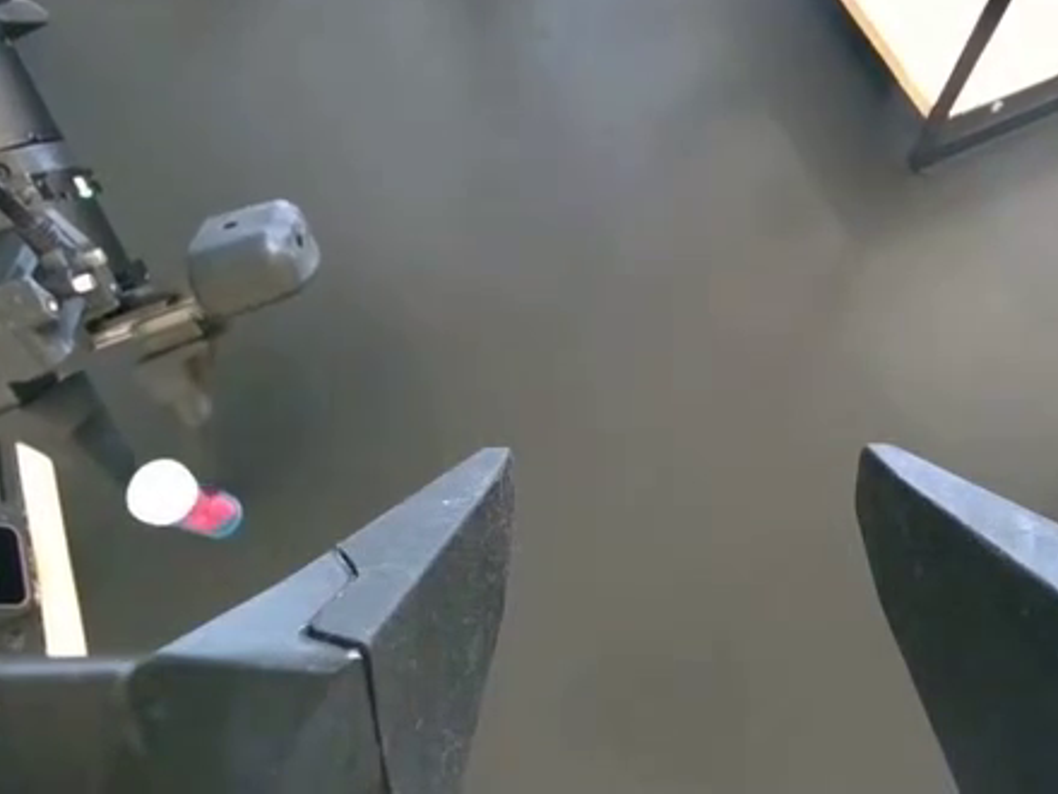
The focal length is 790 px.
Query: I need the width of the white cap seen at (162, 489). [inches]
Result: 1.1 in
